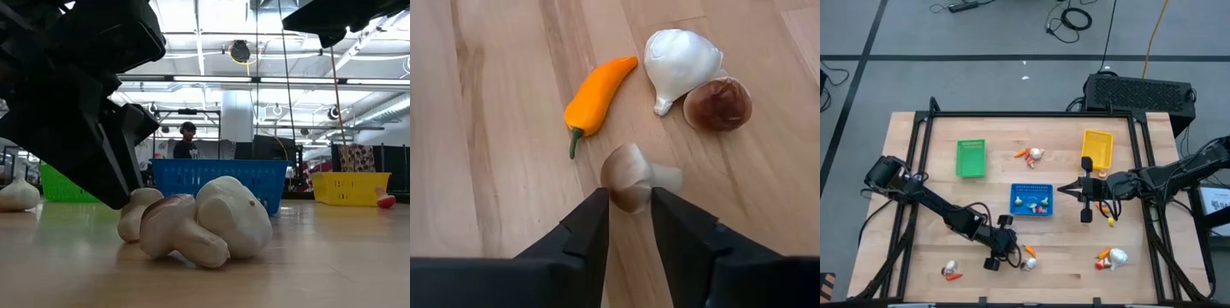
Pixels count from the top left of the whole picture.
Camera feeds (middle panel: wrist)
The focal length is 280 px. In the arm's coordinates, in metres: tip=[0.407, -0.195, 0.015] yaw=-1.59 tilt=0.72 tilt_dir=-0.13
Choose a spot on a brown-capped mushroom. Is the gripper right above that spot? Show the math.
Brown-capped mushroom: at (717, 103)
Going straight down, the gripper lands at: (629, 205)
Error right in the picture: about 0.039 m
Error up in the picture: about 0.042 m
Picture right, in the arm's axes = (cos(yaw), sin(yaw)) = (cos(-1.59), sin(-1.59)) = (-0.019, -1.000)
Picture up, in the arm's axes = (-sin(yaw), cos(yaw)) = (1.000, -0.019)
Move = error right * picture right + error up * picture up = 0.039 * (-0.019, -1.000) + 0.042 * (1.000, -0.019) = (0.041, -0.040) m
New position = tip + move = (0.407, -0.195) + (0.041, -0.040) = (0.448, -0.235) m
Length of the move = sqrt(0.041^2 + (-0.040)^2) = 0.057 m
Lined up (within 0.02 m)? 0.057 >= 0.02, so no
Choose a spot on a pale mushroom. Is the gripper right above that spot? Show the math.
Pale mushroom: at (629, 176)
Going straight down, the gripper lands at: (629, 205)
Error right in the picture: about 0.000 m
Error up in the picture: about 0.010 m
Picture right, in the arm's axes = (cos(yaw), sin(yaw)) = (cos(-1.59), sin(-1.59)) = (-0.019, -1.000)
Picture up, in the arm's axes = (-sin(yaw), cos(yaw)) = (1.000, -0.019)
Move = error right * picture right + error up * picture up = 0.000 * (-0.019, -1.000) + 0.010 * (1.000, -0.019) = (0.010, 0.000) m
New position = tip + move = (0.407, -0.195) + (0.010, 0.000) = (0.417, -0.195) m
Length of the move = sqrt(0.010^2 + 0.000^2) = 0.010 m
Lined up (within 0.02 m)? 0.010 < 0.02, so yes
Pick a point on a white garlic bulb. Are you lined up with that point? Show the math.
White garlic bulb: at (679, 58)
Going straight down, the gripper lands at: (629, 205)
Error right in the picture: about 0.021 m
Error up in the picture: about 0.058 m
Picture right, in the arm's axes = (cos(yaw), sin(yaw)) = (cos(-1.59), sin(-1.59)) = (-0.019, -1.000)
Picture up, in the arm's axes = (-sin(yaw), cos(yaw)) = (1.000, -0.019)
Move = error right * picture right + error up * picture up = 0.021 * (-0.019, -1.000) + 0.058 * (1.000, -0.019) = (0.058, -0.022) m
New position = tip + move = (0.407, -0.195) + (0.058, -0.022) = (0.465, -0.217) m
Length of the move = sqrt(0.058^2 + (-0.022)^2) = 0.062 m
Lined up (within 0.02 m)? 0.062 >= 0.02, so no
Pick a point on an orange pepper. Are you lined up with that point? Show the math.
Orange pepper: at (595, 90)
Going straight down, the gripper lands at: (629, 205)
Error right in the picture: about -0.014 m
Error up in the picture: about 0.053 m
Picture right, in the arm's axes = (cos(yaw), sin(yaw)) = (cos(-1.59), sin(-1.59)) = (-0.019, -1.000)
Picture up, in the arm's axes = (-sin(yaw), cos(yaw)) = (1.000, -0.019)
Move = error right * picture right + error up * picture up = -0.014 * (-0.019, -1.000) + 0.053 * (1.000, -0.019) = (0.053, 0.013) m
New position = tip + move = (0.407, -0.195) + (0.053, 0.013) = (0.460, -0.182) m
Length of the move = sqrt(0.053^2 + 0.013^2) = 0.055 m
Lined up (within 0.02 m)? 0.055 >= 0.02, so no
